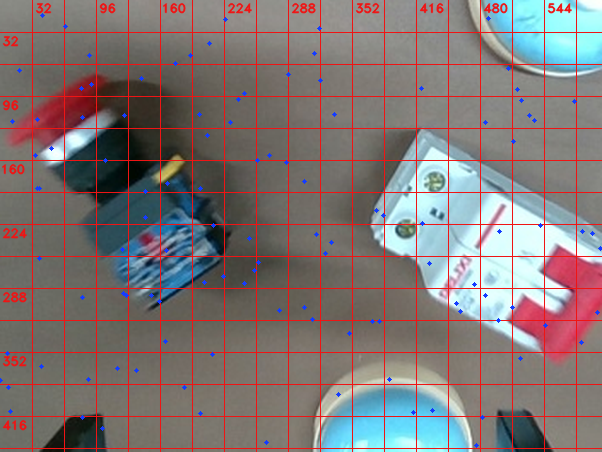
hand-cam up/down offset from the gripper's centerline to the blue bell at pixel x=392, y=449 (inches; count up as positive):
-2
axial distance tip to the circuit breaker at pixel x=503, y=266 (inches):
1
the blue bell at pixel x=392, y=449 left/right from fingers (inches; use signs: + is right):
1
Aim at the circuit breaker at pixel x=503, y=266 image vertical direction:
up
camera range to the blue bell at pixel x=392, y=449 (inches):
9
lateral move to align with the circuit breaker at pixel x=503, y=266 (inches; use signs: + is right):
2
